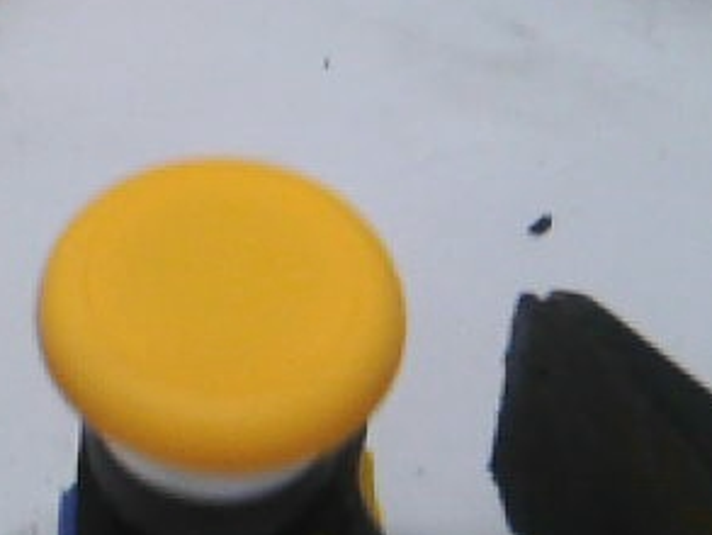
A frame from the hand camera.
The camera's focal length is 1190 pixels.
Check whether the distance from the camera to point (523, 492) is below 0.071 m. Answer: No.
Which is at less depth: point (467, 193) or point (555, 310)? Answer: Point (555, 310).
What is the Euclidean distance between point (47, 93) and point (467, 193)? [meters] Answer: Around 0.089 m.
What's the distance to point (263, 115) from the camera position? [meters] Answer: Around 0.246 m.
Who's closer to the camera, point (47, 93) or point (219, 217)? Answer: Point (219, 217).
